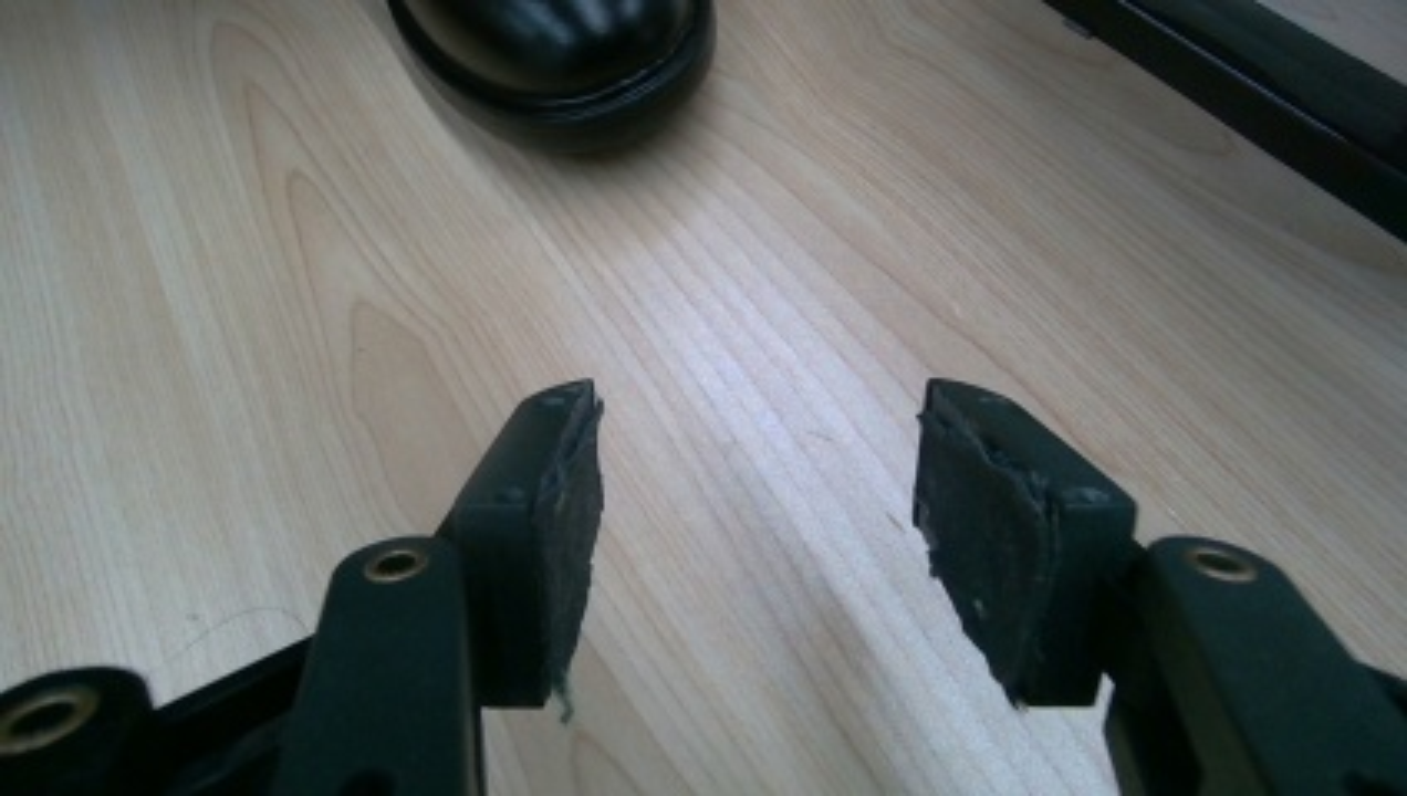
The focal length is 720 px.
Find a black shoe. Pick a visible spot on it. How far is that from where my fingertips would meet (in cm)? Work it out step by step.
Where the fingertips would meet: at (759, 439), depth: about 11.2 cm
Black shoe: at (569, 74), depth: about 18.1 cm
Ahead = object depth - fingertip depth = 18.1 - 11.2 = 6.9 cm
Right of the fingertips: about -4.2 cm
Down from the fingertips: about -8.8 cm
Straight-line distance = sqrt(ahead^2 + right^2 + down^2) = sqrt(6.9^2 + (-4.2)^2 + (-8.8)^2) = 11.9 cm
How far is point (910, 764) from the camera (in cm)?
13.9
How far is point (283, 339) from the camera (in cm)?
19.5
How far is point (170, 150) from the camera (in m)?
0.232
